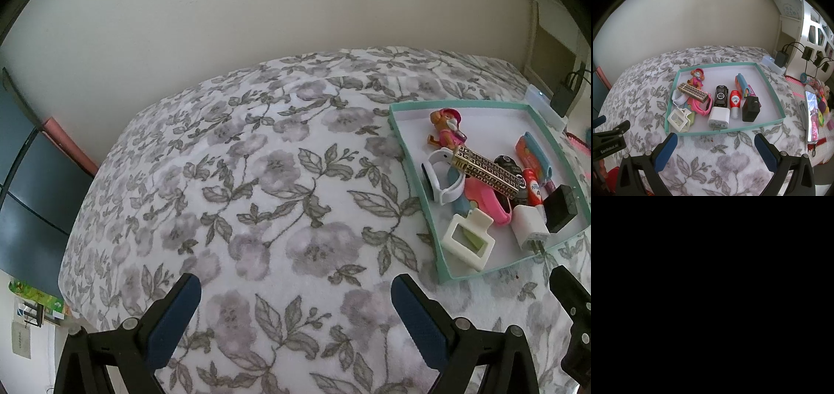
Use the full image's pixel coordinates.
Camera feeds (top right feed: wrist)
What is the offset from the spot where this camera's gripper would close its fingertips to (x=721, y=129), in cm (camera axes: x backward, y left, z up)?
(-4.9, -1.0, -0.9)

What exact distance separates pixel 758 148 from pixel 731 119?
130mm

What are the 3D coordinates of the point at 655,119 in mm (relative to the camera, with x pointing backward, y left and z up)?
(-236, 181, -39)

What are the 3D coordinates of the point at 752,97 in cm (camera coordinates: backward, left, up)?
(-18.6, -8.0, 2.0)

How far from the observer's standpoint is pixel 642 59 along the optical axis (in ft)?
1.772

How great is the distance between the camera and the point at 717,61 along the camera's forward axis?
0.357m

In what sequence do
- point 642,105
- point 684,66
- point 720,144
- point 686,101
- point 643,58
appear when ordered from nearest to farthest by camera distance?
point 720,144 < point 686,101 < point 642,105 < point 684,66 < point 643,58

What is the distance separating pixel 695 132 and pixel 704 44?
54.4cm

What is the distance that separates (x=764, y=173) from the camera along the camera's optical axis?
0.463ft

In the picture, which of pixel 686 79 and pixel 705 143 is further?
pixel 686 79

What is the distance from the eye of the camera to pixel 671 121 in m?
0.194

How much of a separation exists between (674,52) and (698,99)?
1.568ft

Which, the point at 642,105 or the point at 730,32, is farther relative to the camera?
the point at 730,32

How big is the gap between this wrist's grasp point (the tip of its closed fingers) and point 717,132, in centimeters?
6.3

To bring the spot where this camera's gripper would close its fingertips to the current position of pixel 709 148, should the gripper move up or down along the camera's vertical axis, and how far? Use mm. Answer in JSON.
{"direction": "down", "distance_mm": 56}

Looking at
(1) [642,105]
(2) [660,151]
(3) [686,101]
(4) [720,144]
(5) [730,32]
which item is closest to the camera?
(2) [660,151]

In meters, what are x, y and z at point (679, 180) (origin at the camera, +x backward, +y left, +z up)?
(-0.146, 0.080, -0.164)

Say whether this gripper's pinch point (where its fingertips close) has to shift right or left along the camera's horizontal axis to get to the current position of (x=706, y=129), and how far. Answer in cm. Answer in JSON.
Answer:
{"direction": "left", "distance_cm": 2.2}

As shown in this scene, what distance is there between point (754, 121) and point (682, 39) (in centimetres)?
61.2

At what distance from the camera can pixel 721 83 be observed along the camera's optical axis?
28.4cm

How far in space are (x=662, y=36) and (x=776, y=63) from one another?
2.274ft

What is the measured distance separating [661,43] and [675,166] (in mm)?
711

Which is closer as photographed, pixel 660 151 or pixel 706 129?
pixel 660 151

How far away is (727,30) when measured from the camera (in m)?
0.410

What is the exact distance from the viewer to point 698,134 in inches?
7.65

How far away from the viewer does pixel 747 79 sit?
0.290 metres

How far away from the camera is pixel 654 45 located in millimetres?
464
